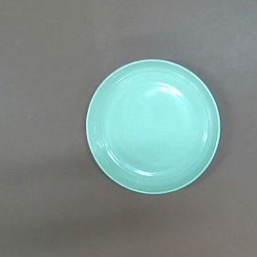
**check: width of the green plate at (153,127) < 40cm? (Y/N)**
Y

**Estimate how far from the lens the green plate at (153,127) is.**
approximately 56.9cm

